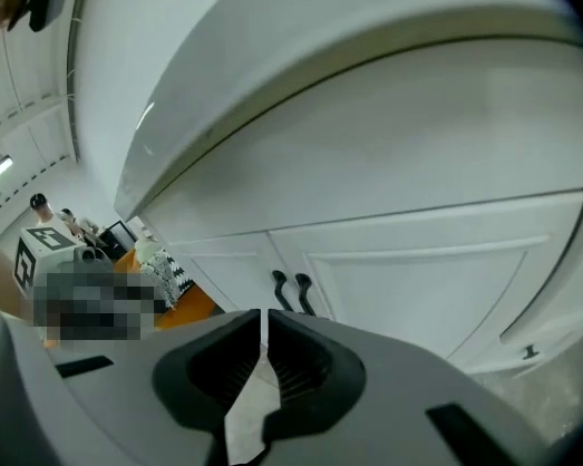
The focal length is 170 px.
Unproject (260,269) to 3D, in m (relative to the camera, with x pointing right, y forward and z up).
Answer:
(-0.040, 0.217, -0.048)

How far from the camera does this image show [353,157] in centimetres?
9.3

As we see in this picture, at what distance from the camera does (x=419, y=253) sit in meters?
0.12

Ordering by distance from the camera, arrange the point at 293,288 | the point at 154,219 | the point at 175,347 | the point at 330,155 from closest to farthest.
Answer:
the point at 175,347, the point at 330,155, the point at 293,288, the point at 154,219

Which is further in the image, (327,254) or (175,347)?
(327,254)

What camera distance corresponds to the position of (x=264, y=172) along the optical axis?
0.12 m

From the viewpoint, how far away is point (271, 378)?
576 mm

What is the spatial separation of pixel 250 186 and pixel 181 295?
72.2 cm

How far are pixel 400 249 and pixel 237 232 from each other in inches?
6.29

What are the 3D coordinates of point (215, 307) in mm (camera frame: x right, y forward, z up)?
(-406, 829, -414)

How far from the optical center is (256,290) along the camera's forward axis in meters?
0.26

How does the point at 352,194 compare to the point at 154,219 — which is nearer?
the point at 352,194

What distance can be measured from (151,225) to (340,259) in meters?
0.38

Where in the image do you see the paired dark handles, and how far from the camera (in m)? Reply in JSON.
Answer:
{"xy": [303, 283], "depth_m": 0.192}

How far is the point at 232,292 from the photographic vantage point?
0.32 meters

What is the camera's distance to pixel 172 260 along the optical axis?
618 mm

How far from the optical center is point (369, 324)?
0.674 feet

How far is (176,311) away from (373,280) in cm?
79.4
